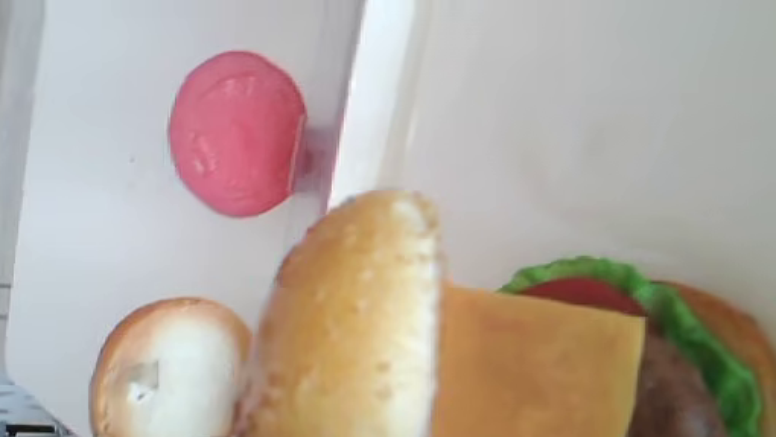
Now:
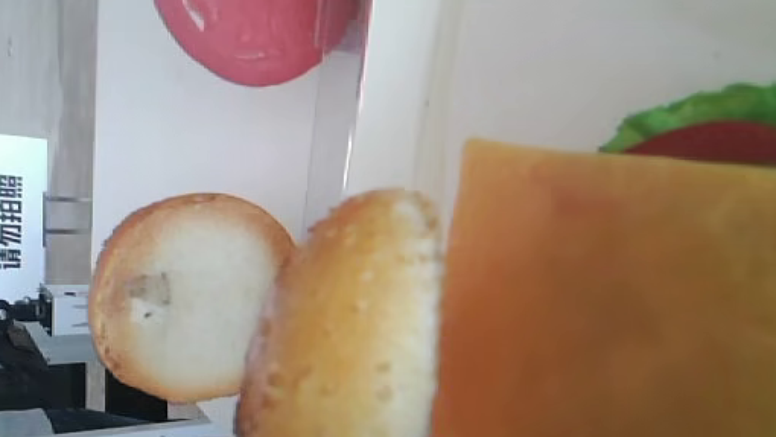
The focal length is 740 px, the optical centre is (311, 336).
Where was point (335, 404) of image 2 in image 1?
moved
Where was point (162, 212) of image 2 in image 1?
[160, 311]
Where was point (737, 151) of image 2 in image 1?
[585, 296]
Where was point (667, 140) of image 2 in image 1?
[545, 287]
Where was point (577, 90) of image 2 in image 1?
[480, 244]
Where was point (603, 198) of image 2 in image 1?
[515, 321]
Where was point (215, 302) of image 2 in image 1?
[192, 385]
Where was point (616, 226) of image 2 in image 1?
[524, 337]
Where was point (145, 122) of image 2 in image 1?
[83, 227]
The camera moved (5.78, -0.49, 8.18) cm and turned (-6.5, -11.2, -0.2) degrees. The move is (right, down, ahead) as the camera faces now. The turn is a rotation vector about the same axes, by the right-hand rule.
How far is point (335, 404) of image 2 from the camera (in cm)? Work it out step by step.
In image 1: it moved, so can't triangulate
Estimated depth: about 9.9 cm
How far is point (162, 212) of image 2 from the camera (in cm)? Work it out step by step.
In image 1: (160, 311)
Lens distortion: small
Corrected for the turn = (160, 311) rotated by (6.5, 11.2, 0.2) degrees = (306, 227)
Disparity in x = 306 - 162 = 144 px
Pixels from centre = 306 - 311 = -5 px
Depth = (focal length * move right - pixels from centre * move ahead) / disparity = (740 * 5.78 - (-5) * 8.18) / 144 = (4277.2 - (-40.9)) / 144 = 4318.1 / 144 = 30.0 cm
